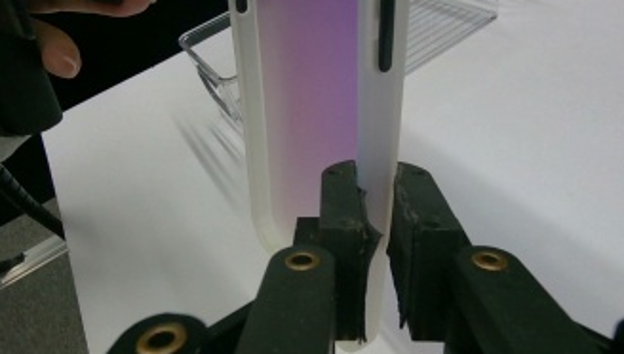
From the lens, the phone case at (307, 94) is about 0.169 m away.
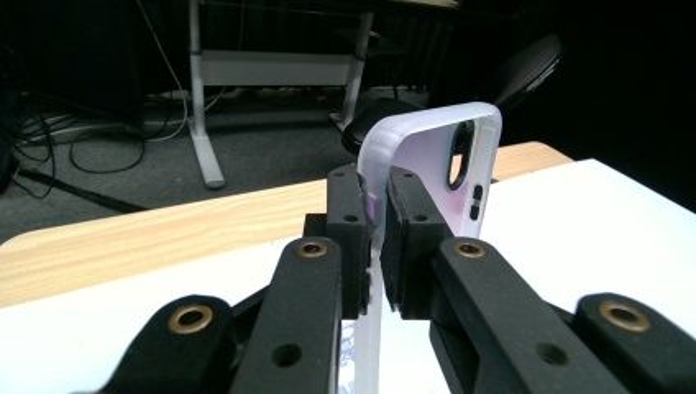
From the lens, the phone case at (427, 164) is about 0.174 m away.
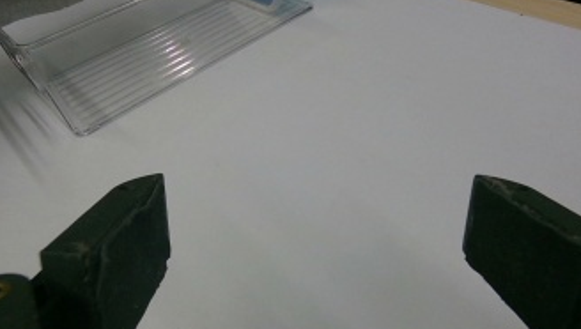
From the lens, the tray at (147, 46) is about 0.349 m away.
